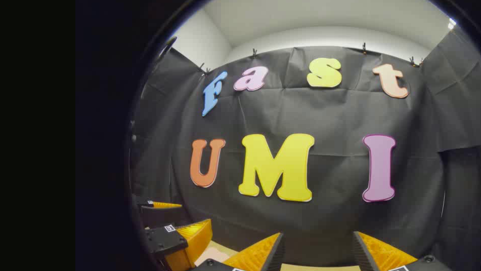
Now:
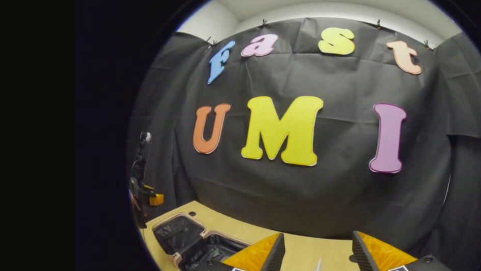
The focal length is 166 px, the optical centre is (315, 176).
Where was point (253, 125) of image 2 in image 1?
[249, 163]
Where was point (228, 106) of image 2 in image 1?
[223, 141]
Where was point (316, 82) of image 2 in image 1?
[307, 118]
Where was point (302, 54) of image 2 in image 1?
[292, 89]
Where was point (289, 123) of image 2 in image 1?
[282, 162]
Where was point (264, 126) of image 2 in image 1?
[259, 164]
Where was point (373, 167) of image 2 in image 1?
[366, 197]
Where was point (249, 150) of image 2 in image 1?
[246, 187]
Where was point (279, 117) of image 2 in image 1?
[273, 155]
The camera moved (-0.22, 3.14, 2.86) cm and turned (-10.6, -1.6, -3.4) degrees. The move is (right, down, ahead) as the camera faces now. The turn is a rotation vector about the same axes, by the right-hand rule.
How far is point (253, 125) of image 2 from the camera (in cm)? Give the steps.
Match in image 1: (249, 163)
Lens distortion: too large to triangulate
Depth by eye ~ 69.1 cm
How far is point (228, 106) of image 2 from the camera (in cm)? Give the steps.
Match in image 1: (223, 141)
Lens distortion: too large to triangulate
Depth by eye ~ 68.4 cm
